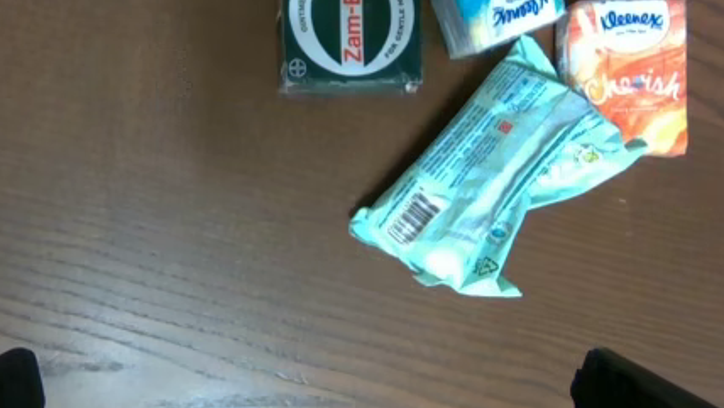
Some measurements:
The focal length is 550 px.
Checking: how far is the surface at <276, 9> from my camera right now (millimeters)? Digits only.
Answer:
253
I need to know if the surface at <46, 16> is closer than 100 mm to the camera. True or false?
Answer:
False
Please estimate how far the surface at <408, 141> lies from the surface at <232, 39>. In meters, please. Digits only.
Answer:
0.097
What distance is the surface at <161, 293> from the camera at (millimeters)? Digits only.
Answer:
248
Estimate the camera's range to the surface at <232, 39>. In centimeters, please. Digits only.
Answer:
24.9
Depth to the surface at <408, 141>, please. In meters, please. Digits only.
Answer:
0.272
